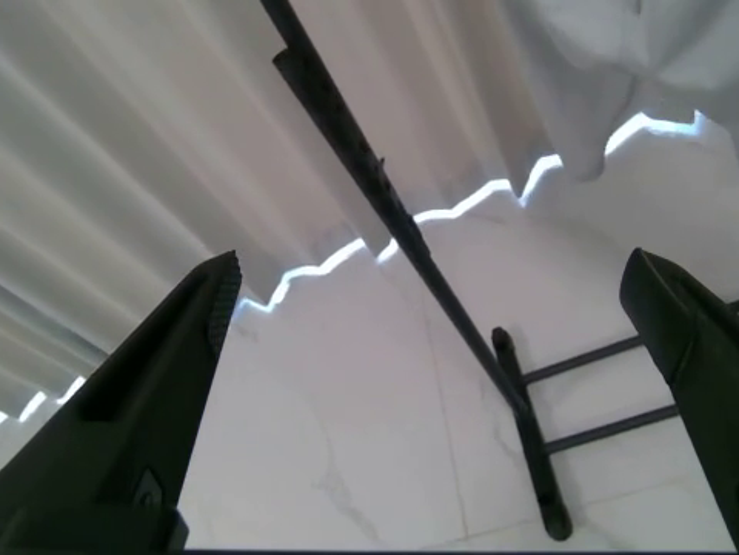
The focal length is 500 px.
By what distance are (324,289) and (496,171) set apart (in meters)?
0.57

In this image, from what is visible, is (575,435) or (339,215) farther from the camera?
(339,215)

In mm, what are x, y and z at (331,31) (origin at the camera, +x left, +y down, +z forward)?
(77, -507, 1035)

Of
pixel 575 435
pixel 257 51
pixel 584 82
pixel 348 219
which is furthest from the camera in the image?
pixel 348 219

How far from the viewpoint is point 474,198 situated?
1323 millimetres

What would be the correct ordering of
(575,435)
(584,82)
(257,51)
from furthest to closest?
1. (257,51)
2. (575,435)
3. (584,82)

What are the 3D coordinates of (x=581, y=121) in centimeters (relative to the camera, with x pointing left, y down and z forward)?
(-25.8, -19.0, 59.7)

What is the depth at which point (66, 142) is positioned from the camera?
114.7cm

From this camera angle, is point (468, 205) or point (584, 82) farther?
point (468, 205)

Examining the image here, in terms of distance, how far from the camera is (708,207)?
969 mm

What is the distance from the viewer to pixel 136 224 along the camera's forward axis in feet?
4.25

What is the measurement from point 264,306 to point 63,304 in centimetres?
55.4

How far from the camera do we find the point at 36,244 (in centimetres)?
130.8

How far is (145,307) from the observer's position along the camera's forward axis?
146.8 cm

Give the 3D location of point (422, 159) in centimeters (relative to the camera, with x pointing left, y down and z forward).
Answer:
(-13.3, -29.1, 123.8)

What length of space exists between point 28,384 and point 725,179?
2026 millimetres

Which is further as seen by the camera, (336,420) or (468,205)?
(468,205)

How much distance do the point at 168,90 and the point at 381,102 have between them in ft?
1.52

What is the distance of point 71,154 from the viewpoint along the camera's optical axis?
3.825 feet

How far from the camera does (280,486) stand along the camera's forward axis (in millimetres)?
1070

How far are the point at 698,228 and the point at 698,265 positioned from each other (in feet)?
0.31

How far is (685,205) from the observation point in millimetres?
999

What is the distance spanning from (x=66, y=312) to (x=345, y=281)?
0.81 metres
